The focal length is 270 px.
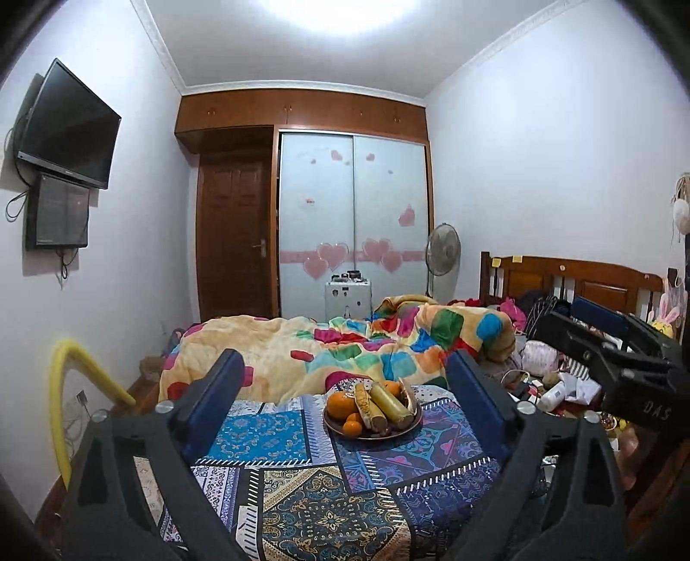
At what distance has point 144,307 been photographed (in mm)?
1540

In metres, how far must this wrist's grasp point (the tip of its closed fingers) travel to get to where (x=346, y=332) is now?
1.158

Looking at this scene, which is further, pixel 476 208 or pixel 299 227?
pixel 299 227

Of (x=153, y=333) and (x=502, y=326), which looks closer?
(x=502, y=326)

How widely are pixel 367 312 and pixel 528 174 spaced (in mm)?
1551

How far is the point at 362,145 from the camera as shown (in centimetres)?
231.4

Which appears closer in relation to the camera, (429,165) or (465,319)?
(465,319)

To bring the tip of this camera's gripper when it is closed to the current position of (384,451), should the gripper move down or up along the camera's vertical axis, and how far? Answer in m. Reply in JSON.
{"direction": "down", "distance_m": 0.257}

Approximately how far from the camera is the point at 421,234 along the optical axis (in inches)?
99.47

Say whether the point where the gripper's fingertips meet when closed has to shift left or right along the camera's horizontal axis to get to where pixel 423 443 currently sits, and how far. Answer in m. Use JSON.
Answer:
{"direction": "right", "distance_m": 0.136}

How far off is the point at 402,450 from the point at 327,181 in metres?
2.268

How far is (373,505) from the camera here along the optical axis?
0.822 ft

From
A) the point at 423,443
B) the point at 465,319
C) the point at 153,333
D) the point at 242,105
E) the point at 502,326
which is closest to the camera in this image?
the point at 423,443

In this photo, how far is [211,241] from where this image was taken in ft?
8.717

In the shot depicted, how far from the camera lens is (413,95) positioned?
7.431 ft

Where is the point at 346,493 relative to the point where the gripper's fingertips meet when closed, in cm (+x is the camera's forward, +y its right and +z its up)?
(14.8, 0.1, -26.5)

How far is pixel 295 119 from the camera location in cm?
211.3

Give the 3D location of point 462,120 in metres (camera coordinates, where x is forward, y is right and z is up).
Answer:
(1.837, 1.010, 1.365)

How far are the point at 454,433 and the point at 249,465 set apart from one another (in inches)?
14.22

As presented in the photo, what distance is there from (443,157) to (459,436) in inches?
96.30

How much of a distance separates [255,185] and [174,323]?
1.698m

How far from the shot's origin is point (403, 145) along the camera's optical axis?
2.397 metres

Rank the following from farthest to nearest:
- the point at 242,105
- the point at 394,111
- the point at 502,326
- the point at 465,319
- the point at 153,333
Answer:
the point at 394,111 → the point at 242,105 → the point at 153,333 → the point at 465,319 → the point at 502,326

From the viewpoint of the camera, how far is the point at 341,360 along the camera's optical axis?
877 millimetres

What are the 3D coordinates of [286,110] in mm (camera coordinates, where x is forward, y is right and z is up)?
(2080, -558, 1563)

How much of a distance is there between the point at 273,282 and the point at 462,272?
1630 mm

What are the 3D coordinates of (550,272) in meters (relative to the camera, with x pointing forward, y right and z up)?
(1.199, 1.189, 0.029)
